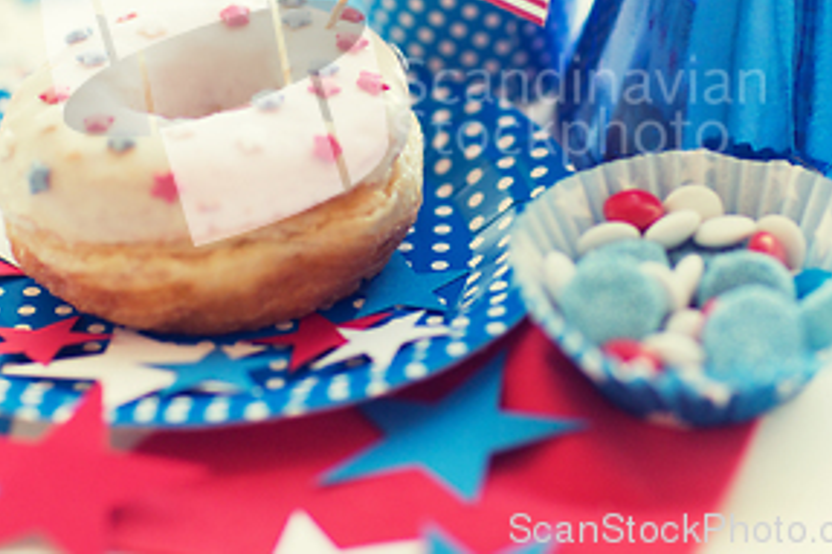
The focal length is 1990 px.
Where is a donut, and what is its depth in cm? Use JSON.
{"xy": [213, 169], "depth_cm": 42.8}
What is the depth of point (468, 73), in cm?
53.8
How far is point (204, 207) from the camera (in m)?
0.427
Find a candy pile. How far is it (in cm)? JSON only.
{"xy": [702, 288], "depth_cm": 42.0}
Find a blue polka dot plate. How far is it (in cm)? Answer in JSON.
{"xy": [433, 250], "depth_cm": 47.1}
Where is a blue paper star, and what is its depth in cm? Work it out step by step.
Pixel: (450, 433)
Edges: (323, 477), (578, 422)
Apparent size = sqrt((578 - 323)**2 + (477 - 422)**2) = 261 px
Actual size ~ 5.4 cm
Distance from the camera = focal length * actual size / apparent size = 1990 * 5.4 / 261 = 41.2 cm
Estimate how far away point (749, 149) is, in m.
0.456
